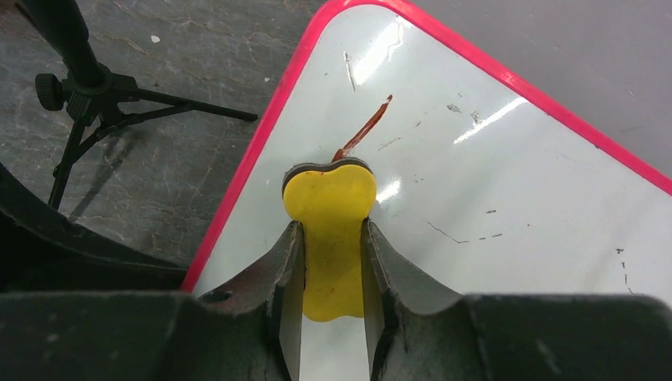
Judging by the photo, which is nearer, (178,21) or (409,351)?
(409,351)

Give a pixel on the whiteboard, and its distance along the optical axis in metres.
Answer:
(501, 179), 0.163 metres

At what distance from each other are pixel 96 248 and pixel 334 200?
95mm

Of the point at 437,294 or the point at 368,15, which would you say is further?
the point at 368,15

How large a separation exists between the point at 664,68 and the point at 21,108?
0.539m

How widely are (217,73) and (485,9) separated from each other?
267 millimetres

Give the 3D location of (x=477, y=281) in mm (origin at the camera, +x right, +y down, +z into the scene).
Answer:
(71, 46, 179)

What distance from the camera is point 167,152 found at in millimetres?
286

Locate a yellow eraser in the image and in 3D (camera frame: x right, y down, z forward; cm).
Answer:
[330, 209], at (-0.2, 0.7, 13.6)

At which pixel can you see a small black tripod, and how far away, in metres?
[88, 97], 0.209 metres

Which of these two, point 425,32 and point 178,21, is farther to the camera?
point 178,21

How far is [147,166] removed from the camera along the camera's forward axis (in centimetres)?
27.9

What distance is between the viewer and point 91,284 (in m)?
0.141

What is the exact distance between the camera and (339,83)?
0.461 ft

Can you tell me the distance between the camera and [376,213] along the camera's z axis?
0.526 ft

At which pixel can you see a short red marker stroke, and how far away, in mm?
(364, 130), 147 mm

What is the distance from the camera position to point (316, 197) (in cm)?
13.5

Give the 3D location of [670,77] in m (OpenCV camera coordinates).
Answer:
(0.315, -0.106, 0.330)

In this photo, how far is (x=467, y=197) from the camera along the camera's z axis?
0.538 feet

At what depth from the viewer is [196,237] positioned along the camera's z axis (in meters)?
0.281

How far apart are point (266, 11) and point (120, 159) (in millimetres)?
195
